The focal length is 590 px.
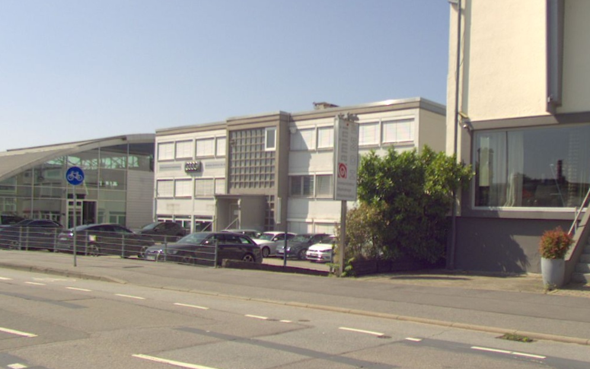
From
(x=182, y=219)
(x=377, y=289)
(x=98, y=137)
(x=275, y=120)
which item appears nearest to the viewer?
(x=377, y=289)

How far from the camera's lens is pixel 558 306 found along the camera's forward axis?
405 inches

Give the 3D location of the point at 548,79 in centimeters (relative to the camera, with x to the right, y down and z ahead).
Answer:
(679, -273, 1576)

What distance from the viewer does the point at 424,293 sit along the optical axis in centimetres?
1199

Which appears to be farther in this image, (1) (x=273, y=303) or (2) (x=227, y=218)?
(2) (x=227, y=218)

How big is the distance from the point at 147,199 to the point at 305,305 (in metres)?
50.3

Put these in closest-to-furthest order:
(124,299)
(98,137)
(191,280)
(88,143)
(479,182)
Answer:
(124,299) → (191,280) → (479,182) → (88,143) → (98,137)

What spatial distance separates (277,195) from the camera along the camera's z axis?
3941 centimetres

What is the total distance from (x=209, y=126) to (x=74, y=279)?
29994mm

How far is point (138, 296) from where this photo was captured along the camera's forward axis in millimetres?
12363

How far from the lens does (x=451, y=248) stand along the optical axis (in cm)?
1768

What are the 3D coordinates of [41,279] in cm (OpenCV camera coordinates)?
(-684, 251, 1612)

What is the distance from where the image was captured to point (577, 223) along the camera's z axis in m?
15.4

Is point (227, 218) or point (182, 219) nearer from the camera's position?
point (227, 218)

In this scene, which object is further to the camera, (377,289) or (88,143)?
(88,143)

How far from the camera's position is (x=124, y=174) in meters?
58.0

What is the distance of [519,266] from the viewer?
53.6 ft

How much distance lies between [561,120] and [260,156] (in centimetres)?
2689

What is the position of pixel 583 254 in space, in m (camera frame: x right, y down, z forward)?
(6.45, 1.52, 12.98)

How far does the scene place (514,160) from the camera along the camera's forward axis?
55.6 feet

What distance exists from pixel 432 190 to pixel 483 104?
311cm

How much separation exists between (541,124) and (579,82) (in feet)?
4.54

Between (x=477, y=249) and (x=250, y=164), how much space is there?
25874 mm
